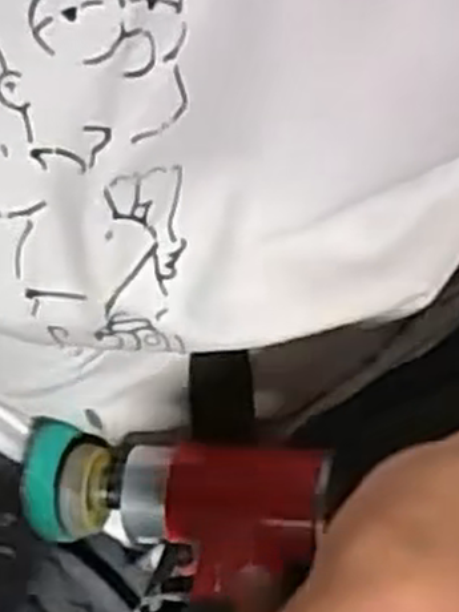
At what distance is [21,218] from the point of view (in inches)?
11.10

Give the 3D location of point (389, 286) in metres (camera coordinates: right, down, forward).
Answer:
(0.055, -0.006, 0.344)

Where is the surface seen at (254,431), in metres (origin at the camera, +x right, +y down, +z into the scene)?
(0.010, 0.049, 0.383)

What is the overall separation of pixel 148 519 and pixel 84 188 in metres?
0.144

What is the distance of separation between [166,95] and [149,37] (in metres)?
0.014

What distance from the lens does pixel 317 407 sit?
39.0 centimetres

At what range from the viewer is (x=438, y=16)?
254 millimetres

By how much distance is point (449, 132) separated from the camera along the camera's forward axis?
0.987 ft

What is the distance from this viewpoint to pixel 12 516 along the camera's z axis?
356 mm

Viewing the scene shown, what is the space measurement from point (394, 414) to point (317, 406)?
0.111 ft

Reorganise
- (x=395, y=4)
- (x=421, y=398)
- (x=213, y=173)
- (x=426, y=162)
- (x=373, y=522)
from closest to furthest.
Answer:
1. (x=373, y=522)
2. (x=395, y=4)
3. (x=213, y=173)
4. (x=426, y=162)
5. (x=421, y=398)

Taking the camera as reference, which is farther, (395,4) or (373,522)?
(395,4)

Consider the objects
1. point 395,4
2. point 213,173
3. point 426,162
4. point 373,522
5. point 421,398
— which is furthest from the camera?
point 421,398

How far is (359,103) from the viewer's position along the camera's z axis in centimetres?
27.9

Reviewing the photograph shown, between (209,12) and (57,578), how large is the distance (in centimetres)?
20.7

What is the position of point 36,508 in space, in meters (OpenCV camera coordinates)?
(-0.070, 0.074, 0.359)

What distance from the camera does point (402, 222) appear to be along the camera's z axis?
0.351 m

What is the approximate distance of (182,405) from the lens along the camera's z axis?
379mm

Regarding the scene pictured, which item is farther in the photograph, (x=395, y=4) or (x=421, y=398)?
(x=421, y=398)

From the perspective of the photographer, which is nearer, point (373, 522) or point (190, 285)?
point (373, 522)

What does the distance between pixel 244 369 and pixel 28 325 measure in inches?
3.76

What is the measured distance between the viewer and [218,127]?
264mm

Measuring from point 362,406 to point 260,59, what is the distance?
168 mm
